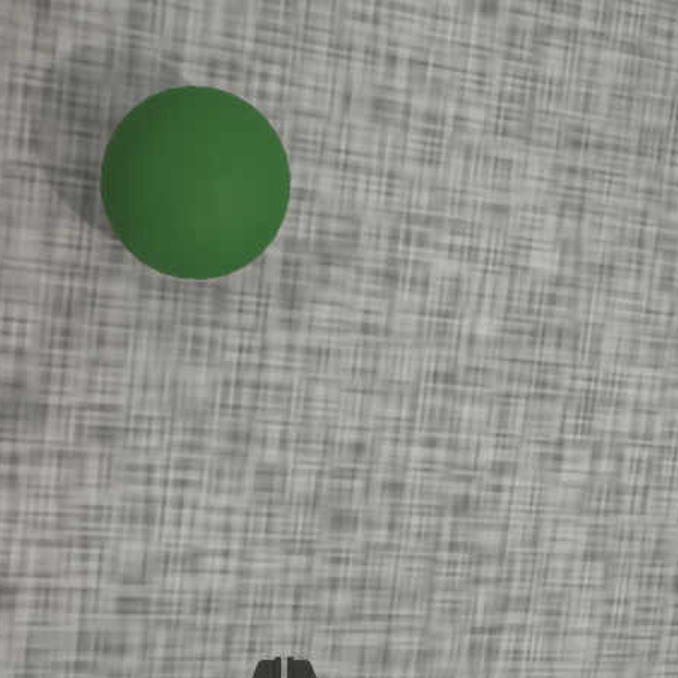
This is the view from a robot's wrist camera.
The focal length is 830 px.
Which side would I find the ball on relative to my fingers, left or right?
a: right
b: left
b: left
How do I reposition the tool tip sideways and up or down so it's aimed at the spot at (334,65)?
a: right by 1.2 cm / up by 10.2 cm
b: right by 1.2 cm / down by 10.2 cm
a: right by 1.2 cm / up by 10.2 cm
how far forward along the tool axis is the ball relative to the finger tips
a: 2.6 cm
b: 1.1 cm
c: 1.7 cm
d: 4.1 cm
d: 4.1 cm
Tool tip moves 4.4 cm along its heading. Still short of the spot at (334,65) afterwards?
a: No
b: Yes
b: Yes
